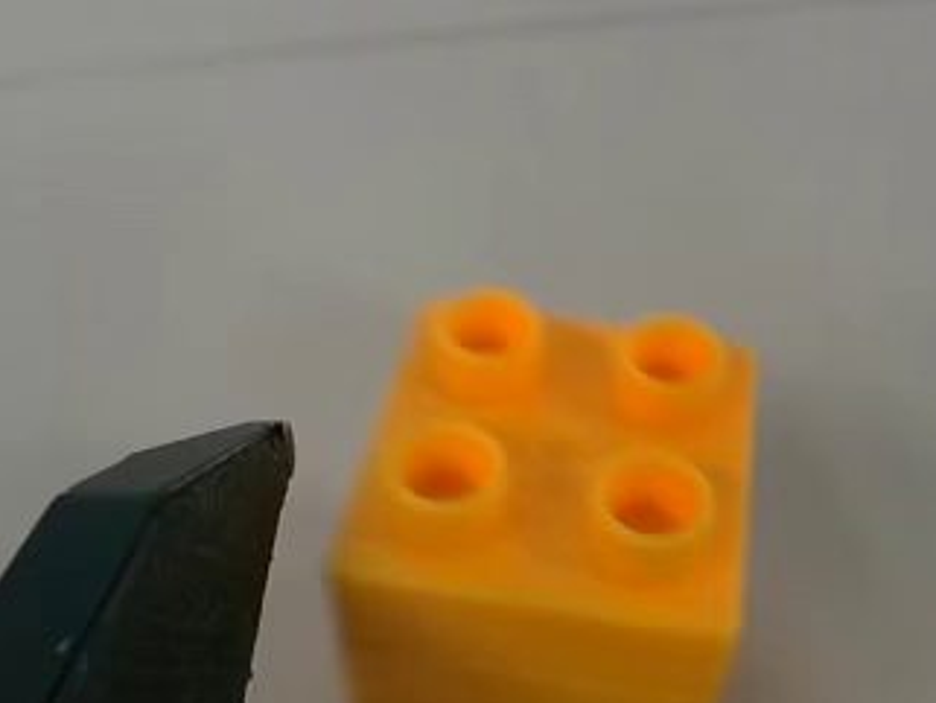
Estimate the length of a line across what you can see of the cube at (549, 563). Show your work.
Real span ~ 3.4 cm
Edge pixels: (339, 533), (740, 591)
Span in the image = sqrt((740 - 339)**2 + (591 - 533)**2) = 405 px
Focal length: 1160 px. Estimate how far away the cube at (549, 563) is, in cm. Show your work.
Distance = focal length * real span / span in the image = 1160 * 3.4 / 405 = 9.7 cm
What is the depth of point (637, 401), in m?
0.10
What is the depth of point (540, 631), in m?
0.09
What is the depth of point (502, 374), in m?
0.10
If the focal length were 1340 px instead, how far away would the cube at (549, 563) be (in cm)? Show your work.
Distance = focal length * real span / span in the image = 1340 * 3.4 / 405 = 11.2 cm
